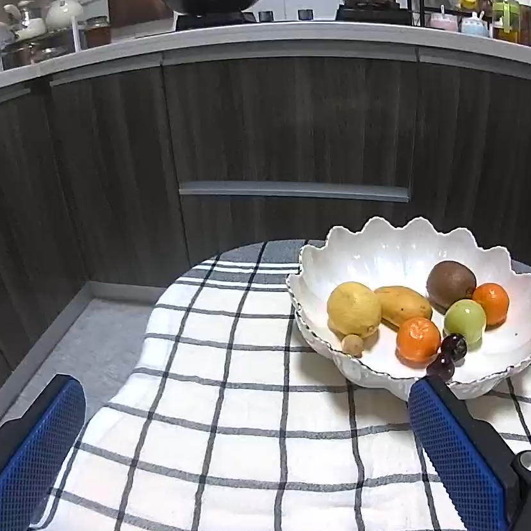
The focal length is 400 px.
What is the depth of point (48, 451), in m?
0.079
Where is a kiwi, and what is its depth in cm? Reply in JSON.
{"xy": [448, 283], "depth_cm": 41.0}
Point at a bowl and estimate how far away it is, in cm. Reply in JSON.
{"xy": [384, 254], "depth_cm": 49.8}
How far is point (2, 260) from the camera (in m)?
0.879
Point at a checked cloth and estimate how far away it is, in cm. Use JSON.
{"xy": [245, 505], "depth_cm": 26.4}
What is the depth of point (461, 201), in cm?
87.7
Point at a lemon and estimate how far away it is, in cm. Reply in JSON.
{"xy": [352, 306], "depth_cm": 38.4}
